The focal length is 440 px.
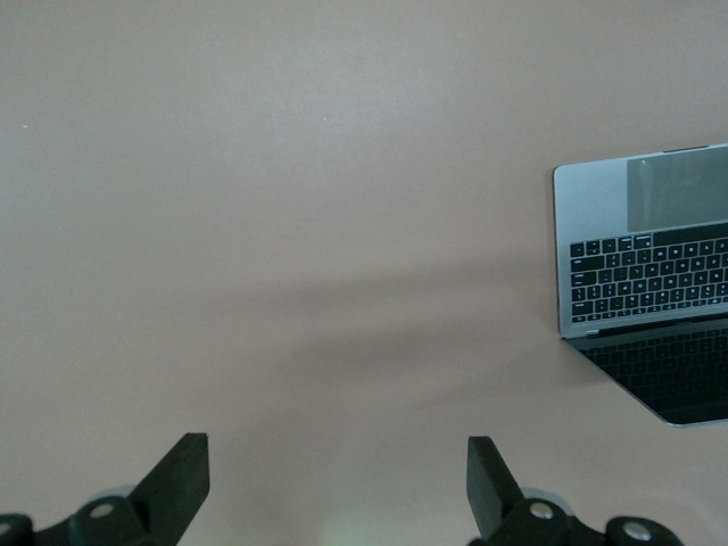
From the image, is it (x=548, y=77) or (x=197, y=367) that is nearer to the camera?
(x=548, y=77)

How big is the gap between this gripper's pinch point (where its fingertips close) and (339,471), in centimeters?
46.3

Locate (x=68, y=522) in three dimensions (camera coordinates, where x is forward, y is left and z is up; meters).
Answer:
(0.102, 0.069, -0.057)

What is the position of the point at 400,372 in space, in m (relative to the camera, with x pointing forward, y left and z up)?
(0.554, -0.042, -0.119)

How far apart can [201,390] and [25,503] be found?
0.296 m

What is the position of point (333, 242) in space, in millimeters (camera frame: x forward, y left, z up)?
(516, 39, 41)

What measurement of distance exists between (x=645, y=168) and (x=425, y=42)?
287 millimetres

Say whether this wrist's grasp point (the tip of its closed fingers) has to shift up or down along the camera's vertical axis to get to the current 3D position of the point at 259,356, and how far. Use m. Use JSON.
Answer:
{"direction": "down", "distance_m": 0.035}

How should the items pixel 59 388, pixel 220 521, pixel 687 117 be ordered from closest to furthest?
1. pixel 687 117
2. pixel 59 388
3. pixel 220 521

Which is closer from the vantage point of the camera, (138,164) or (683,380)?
(683,380)

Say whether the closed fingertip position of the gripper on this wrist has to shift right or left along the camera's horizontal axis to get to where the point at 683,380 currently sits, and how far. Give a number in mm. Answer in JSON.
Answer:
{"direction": "right", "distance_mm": 311}

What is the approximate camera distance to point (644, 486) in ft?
1.967

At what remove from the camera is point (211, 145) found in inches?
19.24

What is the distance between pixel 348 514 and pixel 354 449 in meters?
0.101

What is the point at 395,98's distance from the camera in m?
0.482

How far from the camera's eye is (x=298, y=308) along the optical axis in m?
0.533

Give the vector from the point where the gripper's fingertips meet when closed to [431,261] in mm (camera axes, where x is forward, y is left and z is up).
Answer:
(359, -86, 82)

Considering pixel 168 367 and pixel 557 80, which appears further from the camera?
pixel 168 367

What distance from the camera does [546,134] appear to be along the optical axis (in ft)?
1.622

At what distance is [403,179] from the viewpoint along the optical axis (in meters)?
0.502

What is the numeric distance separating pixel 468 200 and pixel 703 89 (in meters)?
0.286

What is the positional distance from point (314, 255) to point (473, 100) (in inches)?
9.81

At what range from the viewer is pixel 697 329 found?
1.717 ft

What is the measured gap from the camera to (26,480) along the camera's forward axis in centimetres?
57.8

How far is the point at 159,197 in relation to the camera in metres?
0.500

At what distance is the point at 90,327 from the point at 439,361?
16.95 inches

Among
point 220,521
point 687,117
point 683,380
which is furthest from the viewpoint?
point 220,521
